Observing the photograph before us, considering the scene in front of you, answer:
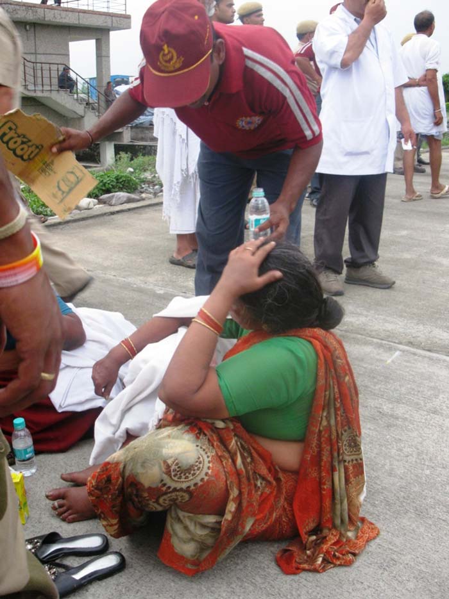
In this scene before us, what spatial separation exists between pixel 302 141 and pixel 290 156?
0.83 ft

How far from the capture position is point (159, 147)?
539cm

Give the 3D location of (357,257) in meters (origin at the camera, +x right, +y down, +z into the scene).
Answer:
(0.94, -0.30, 4.71)

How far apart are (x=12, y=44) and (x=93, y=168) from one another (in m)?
13.3

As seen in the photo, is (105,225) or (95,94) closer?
(105,225)

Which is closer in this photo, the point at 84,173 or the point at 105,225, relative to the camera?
the point at 84,173

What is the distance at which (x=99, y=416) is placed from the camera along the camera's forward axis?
2.41 metres

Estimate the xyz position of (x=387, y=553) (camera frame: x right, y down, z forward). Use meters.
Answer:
(0.50, 0.79, 2.07)

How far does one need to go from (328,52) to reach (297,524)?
3237mm

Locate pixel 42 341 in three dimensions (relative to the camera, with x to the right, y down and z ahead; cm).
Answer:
(-36, 8, 132)

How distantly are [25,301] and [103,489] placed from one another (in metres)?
0.86

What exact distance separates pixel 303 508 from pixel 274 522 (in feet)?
0.32

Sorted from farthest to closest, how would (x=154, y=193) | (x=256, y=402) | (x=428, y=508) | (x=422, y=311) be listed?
(x=154, y=193)
(x=422, y=311)
(x=428, y=508)
(x=256, y=402)

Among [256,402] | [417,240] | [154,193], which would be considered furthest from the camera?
[154,193]

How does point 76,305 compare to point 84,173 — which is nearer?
point 84,173

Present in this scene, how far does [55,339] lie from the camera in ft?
4.49

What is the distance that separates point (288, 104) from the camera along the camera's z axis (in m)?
2.81

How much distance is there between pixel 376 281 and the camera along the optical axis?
4.69m

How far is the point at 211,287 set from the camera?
11.7ft

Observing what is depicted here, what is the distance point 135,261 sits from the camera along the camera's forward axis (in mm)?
5324

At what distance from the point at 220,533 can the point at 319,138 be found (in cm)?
183

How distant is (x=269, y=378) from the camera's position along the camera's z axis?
1.89m

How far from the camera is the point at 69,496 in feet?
7.39
